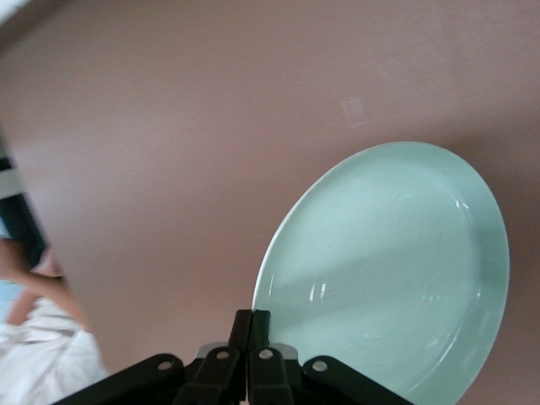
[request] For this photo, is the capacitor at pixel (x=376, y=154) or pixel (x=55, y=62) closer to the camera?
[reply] no capacitor in this image
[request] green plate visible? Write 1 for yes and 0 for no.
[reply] 1
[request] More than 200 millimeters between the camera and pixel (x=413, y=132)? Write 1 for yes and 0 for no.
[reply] 1
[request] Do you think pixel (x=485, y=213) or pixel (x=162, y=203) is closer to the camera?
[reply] pixel (x=485, y=213)
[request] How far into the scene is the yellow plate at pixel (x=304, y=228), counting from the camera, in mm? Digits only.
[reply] not found
